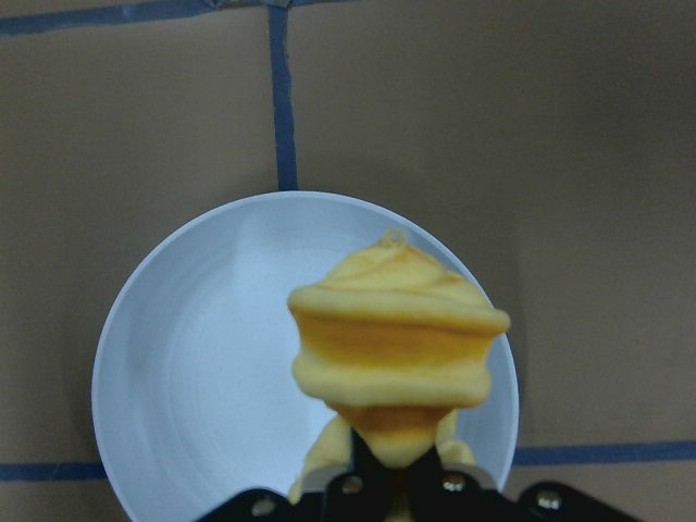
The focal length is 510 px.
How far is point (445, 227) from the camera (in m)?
0.26
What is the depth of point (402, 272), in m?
0.12
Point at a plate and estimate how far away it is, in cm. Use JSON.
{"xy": [203, 418], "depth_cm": 26.7}
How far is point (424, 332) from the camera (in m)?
0.12
